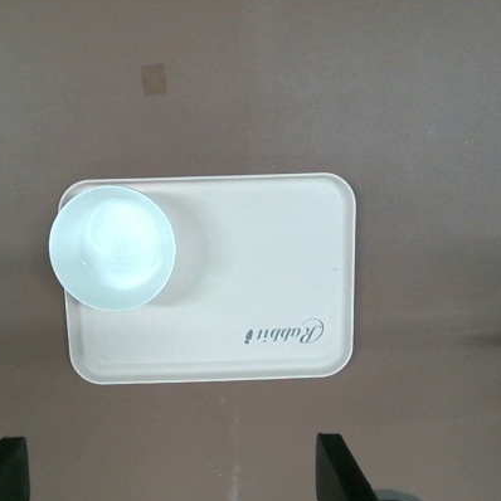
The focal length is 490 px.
Q1. How far is the bowl seen at <113, 244> from the tool's pointing line, up or down, in the wrist camera image (centimetres)? Round it. Just the number. Count up as positive.
A1. 5

Q2. In the approach direction, what's the distance between the fingertips and the bowl seen at <113, 244> (centimetres)? Round it. Just the number.
A2. 34

Q3. Side of the bowl seen at <113, 244> with respect to the end effector: left or right?
A3. left

